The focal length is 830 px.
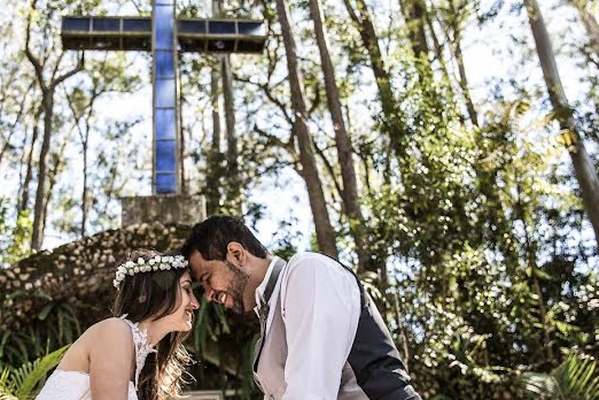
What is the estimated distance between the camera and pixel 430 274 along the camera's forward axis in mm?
8878

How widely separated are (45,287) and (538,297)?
5316 millimetres

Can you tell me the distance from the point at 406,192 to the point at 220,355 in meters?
2.74

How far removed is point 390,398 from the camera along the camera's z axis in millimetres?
2753

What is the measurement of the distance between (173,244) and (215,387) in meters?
2.13

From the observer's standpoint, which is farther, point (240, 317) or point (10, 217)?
point (10, 217)

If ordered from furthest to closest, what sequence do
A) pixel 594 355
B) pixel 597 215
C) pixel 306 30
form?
pixel 306 30, pixel 597 215, pixel 594 355

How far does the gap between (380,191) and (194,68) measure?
435 inches

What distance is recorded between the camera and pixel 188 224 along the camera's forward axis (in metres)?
8.71

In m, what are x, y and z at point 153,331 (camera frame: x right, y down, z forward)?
(-0.55, 0.49, 3.07)

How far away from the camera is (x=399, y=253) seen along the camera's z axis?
8879mm

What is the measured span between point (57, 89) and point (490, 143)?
57.1 feet

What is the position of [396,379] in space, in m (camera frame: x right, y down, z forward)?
(0.32, 0.60, 2.82)

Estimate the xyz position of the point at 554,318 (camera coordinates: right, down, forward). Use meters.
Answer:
(3.17, 1.49, 10.71)

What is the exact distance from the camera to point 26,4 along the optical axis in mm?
20026

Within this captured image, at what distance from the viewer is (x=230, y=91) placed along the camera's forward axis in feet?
61.9

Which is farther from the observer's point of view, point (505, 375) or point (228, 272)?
point (505, 375)

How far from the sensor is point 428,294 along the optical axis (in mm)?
8874

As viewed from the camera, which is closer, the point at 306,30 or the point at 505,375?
the point at 505,375

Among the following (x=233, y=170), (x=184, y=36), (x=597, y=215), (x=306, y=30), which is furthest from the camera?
(x=306, y=30)

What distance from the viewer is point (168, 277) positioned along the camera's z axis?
312cm

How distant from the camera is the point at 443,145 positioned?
377 inches

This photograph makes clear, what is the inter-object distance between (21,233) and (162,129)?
214 inches
